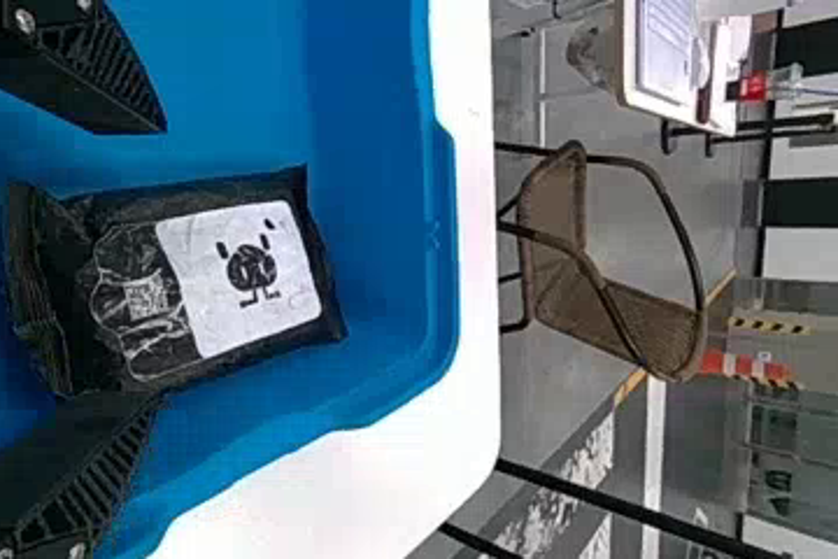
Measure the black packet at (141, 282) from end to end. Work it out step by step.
Actual span ~ 13.0 cm
Opposite edges: (7, 293), (330, 268)
Span in pixels = sqrt((330 - 7)**2 + (293 - 268)**2) = 324 px
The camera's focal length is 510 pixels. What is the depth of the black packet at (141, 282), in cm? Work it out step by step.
Distance = focal length * actual span / span in pixels = 510 * 13.0 / 324 = 20.5 cm
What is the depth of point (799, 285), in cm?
655.9
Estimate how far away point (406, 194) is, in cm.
24.6
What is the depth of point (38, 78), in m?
0.128
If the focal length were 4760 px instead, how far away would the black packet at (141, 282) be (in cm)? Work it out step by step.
Distance = focal length * actual span / span in pixels = 4760 * 13.0 / 324 = 191.0 cm
